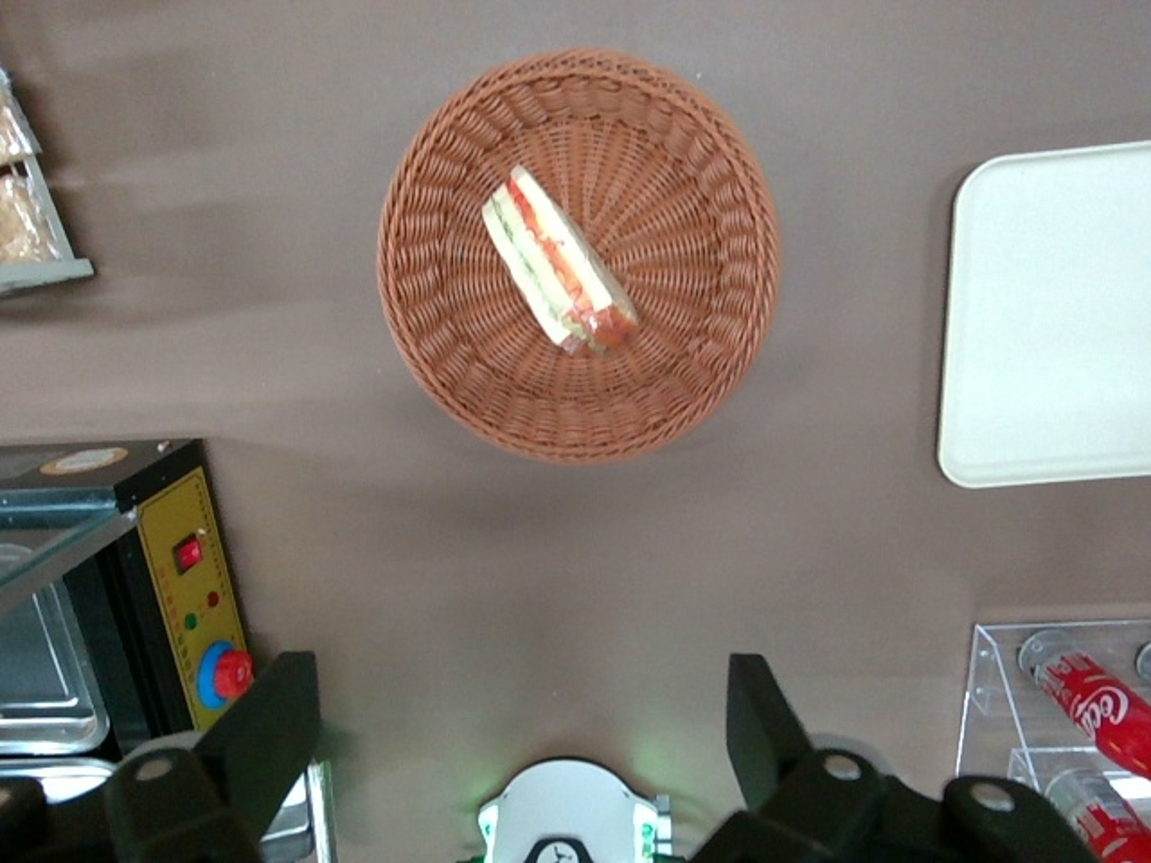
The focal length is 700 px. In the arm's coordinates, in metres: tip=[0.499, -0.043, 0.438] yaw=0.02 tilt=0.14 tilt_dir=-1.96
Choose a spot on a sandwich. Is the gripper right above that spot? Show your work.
Sandwich: at (578, 301)
Spot straight below the gripper: (591, 352)
Offset right in the image ≈ -0.005 m
Offset up in the image ≈ 0.053 m
Image right, in the arm's axes = (cos(yaw), sin(yaw)) = (cos(0.02), sin(0.02)) = (1.000, 0.020)
Image up, in the arm's axes = (-sin(yaw), cos(yaw)) = (-0.020, 1.000)
Move = offset right * image right + offset up * image up = -0.005 * (1.000, 0.020) + 0.053 * (-0.020, 1.000) = (-0.006, 0.053) m
Goal = tip + move = (0.499, -0.043) + (-0.006, 0.053) = (0.493, 0.010) m
Length of the move = sqrt((-0.006)^2 + 0.053^2) = 0.053 m
Lined up (within 0.02 m)? 0.053 >= 0.02, so no
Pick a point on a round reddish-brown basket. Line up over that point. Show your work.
Round reddish-brown basket: at (644, 162)
Spot straight below the gripper: (591, 352)
Offset right in the image ≈ 0.040 m
Offset up in the image ≈ 0.143 m
Image right, in the arm's axes = (cos(yaw), sin(yaw)) = (cos(0.02), sin(0.02)) = (1.000, 0.020)
Image up, in the arm's axes = (-sin(yaw), cos(yaw)) = (-0.020, 1.000)
Move = offset right * image right + offset up * image up = 0.040 * (1.000, 0.020) + 0.143 * (-0.020, 1.000) = (0.037, 0.144) m
Goal = tip + move = (0.499, -0.043) + (0.037, 0.144) = (0.536, 0.101) m
Length of the move = sqrt(0.037^2 + 0.144^2) = 0.149 m
Lined up before moving (within 0.02 m)? 0.149 >= 0.02, so no
